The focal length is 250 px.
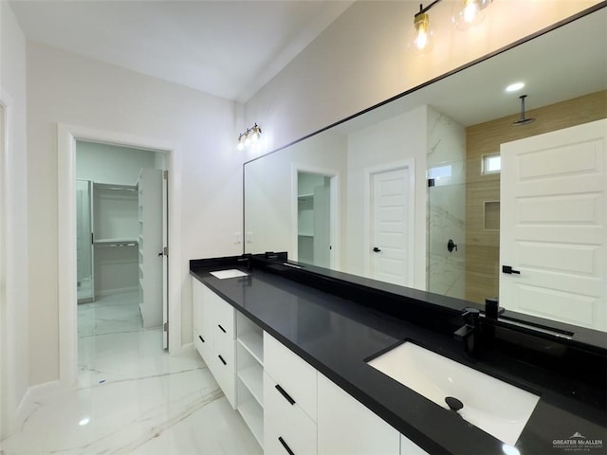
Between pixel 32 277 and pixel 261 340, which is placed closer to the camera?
pixel 261 340

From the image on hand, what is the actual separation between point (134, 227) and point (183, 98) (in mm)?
3191

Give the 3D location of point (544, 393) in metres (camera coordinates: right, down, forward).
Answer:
(0.67, 0.46, 0.70)

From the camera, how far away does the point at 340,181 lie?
170 cm

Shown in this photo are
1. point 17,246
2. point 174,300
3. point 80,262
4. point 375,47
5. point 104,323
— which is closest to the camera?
point 375,47

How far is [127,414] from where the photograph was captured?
67.6 inches

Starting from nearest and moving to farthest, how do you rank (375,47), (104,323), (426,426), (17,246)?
(426,426)
(375,47)
(17,246)
(104,323)

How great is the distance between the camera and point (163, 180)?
254 cm

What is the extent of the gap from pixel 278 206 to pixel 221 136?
1057 millimetres

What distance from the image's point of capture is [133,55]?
203 cm

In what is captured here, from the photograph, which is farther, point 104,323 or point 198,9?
point 104,323

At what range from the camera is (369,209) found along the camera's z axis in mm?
1512

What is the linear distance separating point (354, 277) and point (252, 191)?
1.57 metres

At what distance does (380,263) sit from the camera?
4.85 feet

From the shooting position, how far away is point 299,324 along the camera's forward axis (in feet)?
3.92

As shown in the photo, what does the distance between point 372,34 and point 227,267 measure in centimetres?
231

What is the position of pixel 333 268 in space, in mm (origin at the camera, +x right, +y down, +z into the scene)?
(216, 298, 1805)

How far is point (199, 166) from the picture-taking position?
2.57m

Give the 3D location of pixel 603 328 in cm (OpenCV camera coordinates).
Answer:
(94, 32, 79)

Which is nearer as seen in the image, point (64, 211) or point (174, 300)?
point (64, 211)

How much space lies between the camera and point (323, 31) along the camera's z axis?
1723 millimetres

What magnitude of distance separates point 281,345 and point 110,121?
7.70 feet

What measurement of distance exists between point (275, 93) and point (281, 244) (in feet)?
4.52
